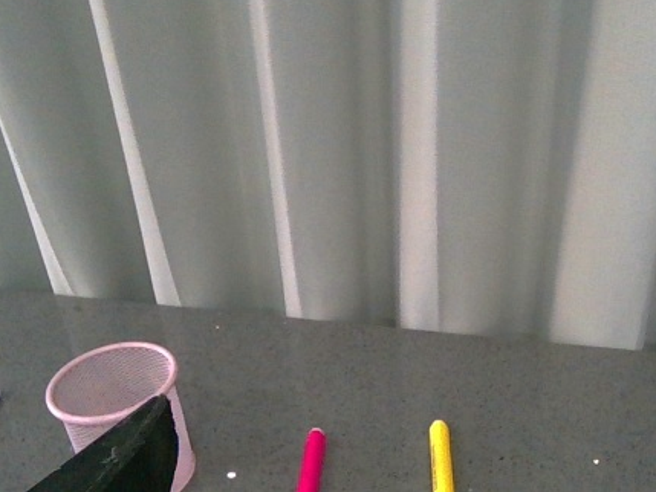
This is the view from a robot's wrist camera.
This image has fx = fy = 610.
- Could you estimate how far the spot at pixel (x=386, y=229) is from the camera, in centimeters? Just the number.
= 66
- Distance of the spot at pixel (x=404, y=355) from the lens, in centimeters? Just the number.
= 62
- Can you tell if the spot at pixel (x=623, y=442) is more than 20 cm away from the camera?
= yes
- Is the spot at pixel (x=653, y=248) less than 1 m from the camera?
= yes
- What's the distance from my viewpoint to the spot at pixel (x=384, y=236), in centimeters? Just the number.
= 66
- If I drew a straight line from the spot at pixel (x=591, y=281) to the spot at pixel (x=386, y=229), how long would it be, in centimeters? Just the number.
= 22
